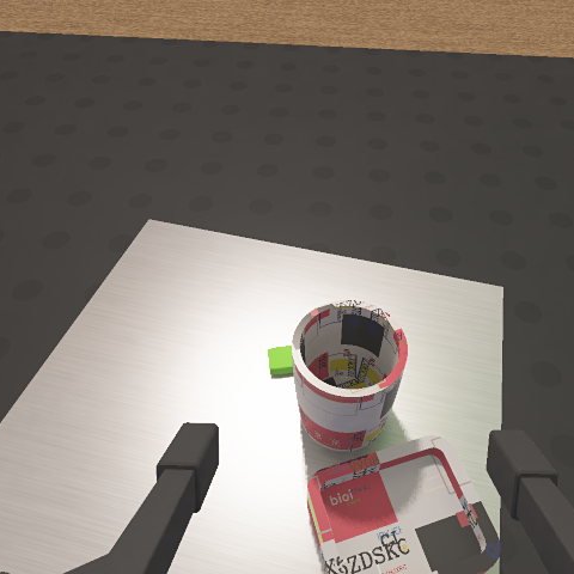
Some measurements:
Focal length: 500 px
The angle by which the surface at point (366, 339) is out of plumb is 1°.
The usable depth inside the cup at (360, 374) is 7.2 centimetres.
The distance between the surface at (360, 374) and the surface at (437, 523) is 10.1 centimetres.
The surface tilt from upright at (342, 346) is 2°.
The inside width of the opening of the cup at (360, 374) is 5.4 centimetres.
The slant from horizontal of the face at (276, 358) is 2°.
